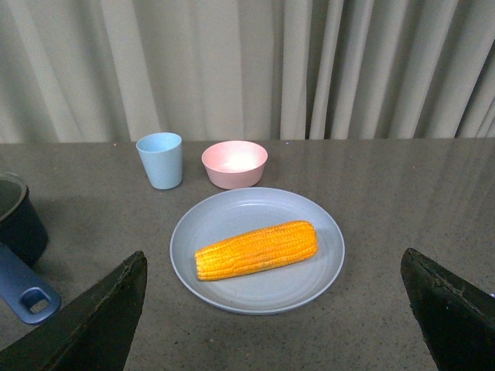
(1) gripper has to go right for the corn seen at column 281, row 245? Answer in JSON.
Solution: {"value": true}
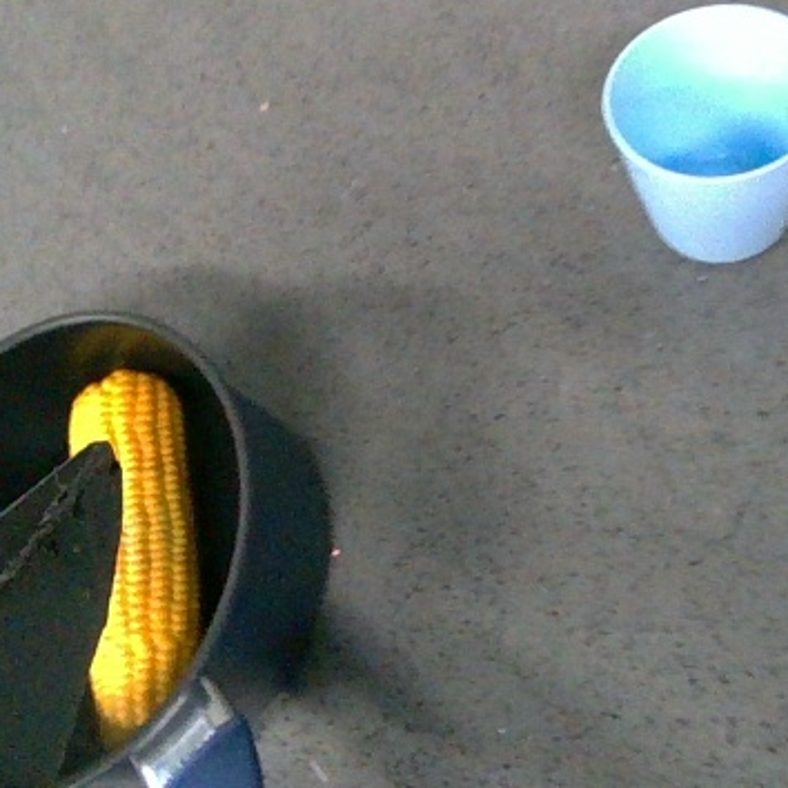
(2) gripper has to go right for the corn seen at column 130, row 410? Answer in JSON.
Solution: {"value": false}
